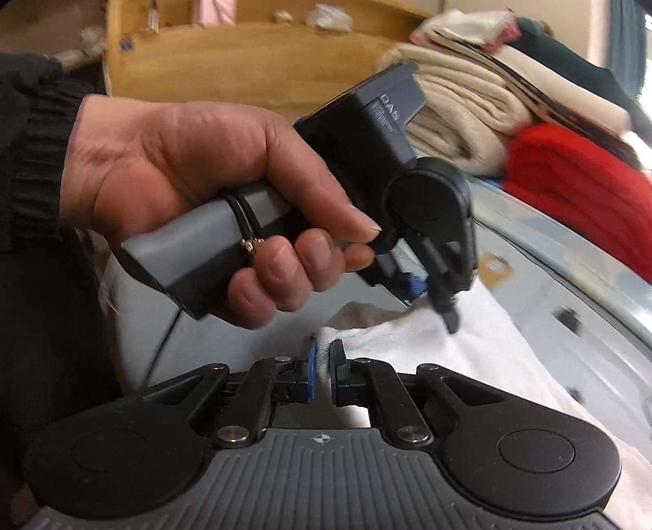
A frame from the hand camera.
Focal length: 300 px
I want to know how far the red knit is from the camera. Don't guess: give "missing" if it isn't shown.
22.6 inches

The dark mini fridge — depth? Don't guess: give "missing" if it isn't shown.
missing

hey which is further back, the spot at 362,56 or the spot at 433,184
the spot at 362,56

